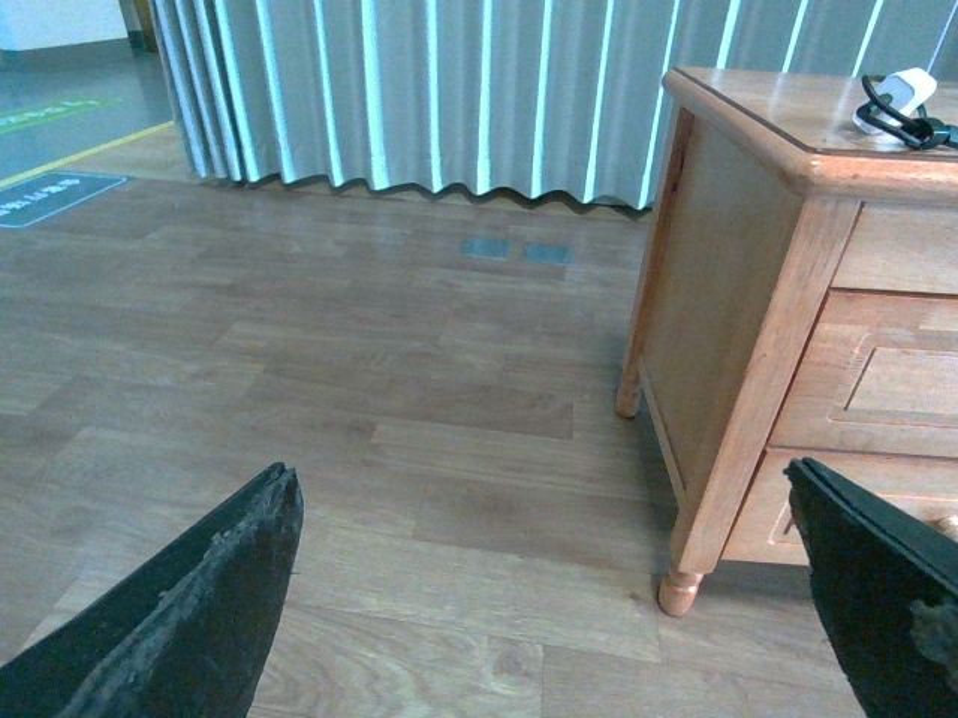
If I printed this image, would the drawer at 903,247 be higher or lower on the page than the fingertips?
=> Higher.
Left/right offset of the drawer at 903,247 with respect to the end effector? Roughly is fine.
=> Right 11 inches.
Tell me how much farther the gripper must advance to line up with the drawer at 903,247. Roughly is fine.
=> Approximately 12 inches.
